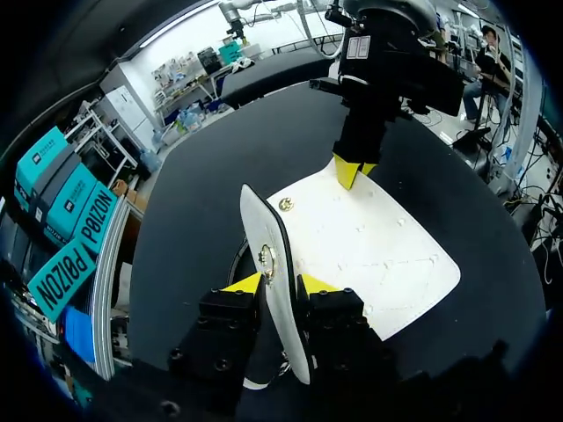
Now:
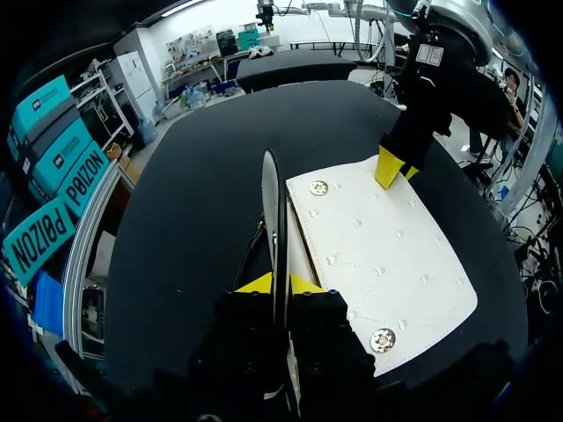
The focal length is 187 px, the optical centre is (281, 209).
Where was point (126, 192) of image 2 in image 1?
[137, 222]
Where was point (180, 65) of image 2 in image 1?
[170, 91]
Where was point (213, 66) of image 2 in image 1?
[201, 85]
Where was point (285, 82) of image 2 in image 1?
[270, 90]
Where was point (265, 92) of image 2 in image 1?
[246, 108]
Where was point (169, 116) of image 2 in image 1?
[169, 142]
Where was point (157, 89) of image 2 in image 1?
[151, 118]
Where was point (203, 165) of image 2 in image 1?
[196, 191]
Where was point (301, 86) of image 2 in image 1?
[278, 95]
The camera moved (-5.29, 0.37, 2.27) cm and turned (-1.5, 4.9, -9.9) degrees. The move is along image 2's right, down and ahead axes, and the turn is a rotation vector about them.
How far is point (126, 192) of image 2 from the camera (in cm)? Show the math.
In image 1: (137, 222)
Lens distortion: too large to triangulate
Estimated depth: about 71.1 cm
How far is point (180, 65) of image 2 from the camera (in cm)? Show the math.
In image 1: (170, 91)
Lens distortion: too large to triangulate
Estimated depth: about 329.5 cm
